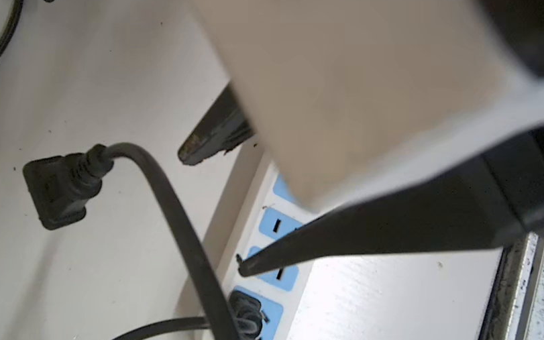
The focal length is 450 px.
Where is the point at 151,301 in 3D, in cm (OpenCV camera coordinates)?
(-7.4, 7.6, 26.9)

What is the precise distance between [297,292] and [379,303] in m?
0.079

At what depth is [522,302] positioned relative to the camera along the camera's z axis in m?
0.357

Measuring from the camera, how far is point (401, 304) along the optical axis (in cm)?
32.6

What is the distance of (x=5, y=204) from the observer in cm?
25.1

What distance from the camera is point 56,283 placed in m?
0.254

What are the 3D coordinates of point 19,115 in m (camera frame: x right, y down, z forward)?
(-0.149, -0.030, 0.259)

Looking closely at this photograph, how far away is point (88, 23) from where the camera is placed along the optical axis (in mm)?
278

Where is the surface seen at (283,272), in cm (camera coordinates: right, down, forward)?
(0.7, 5.9, 27.1)

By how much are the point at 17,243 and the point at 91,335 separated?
66 mm

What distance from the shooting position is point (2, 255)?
0.811ft

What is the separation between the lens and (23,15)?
267mm

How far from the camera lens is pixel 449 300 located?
340mm

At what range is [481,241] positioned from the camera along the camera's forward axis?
106 millimetres
